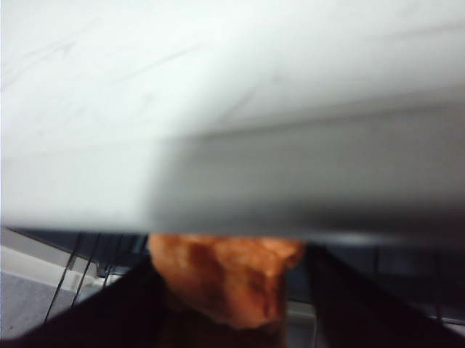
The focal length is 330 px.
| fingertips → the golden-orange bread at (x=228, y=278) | 0.04 m. |
